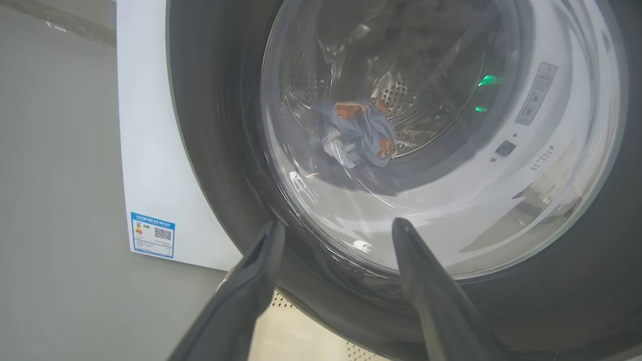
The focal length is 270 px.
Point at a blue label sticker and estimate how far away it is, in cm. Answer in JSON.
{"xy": [153, 231], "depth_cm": 44.9}
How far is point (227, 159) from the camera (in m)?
0.327
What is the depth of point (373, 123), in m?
0.435
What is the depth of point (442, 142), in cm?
42.8
